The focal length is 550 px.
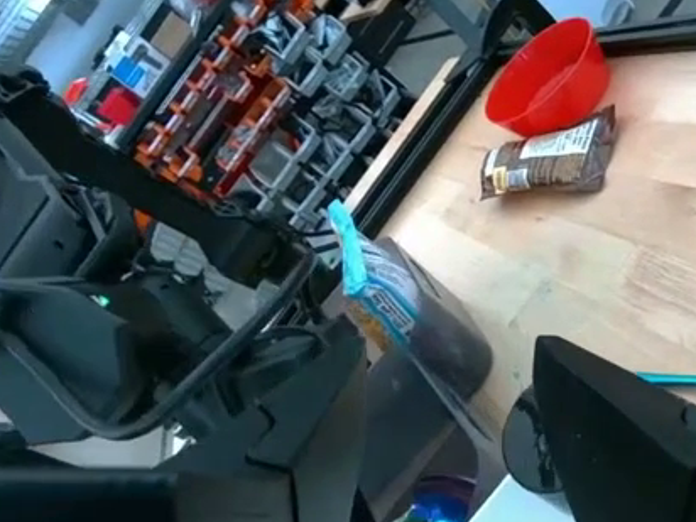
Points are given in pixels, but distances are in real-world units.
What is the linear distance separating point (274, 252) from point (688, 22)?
47.4 cm

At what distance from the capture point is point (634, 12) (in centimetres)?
206.0

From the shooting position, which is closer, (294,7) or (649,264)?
(649,264)

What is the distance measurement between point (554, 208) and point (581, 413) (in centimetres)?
37.9

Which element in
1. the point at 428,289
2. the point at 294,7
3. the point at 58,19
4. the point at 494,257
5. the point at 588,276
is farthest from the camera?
the point at 58,19

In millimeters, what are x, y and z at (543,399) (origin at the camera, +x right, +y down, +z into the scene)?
(36, 25, 97)

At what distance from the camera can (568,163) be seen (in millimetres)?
421

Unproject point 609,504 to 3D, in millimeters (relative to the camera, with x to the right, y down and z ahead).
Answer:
(37, 34, 73)

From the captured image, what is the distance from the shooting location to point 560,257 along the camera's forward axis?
394mm

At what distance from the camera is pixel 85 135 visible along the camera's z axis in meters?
0.537

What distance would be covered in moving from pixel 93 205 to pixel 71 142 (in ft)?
0.793

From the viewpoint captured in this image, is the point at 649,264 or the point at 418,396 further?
the point at 418,396

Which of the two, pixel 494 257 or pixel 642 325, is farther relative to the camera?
pixel 494 257

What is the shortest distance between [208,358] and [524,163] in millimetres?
307

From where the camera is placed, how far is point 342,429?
80 millimetres

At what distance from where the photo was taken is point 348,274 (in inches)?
13.68

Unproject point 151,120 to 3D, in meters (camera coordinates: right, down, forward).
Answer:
(-0.751, -0.540, 2.172)

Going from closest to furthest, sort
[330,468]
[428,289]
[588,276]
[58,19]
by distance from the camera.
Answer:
[330,468] → [588,276] → [428,289] → [58,19]

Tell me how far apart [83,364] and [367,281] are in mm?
161

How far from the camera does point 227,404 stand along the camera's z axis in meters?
0.294

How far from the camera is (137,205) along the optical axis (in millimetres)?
577

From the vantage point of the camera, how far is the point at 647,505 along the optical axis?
6.3cm

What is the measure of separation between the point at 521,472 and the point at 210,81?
216.9 centimetres
